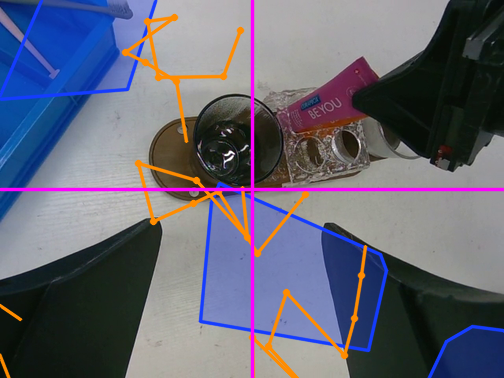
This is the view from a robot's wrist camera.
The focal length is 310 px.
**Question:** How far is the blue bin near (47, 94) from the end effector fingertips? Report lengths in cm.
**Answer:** 24 cm

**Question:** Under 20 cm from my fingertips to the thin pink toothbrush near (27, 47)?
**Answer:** No

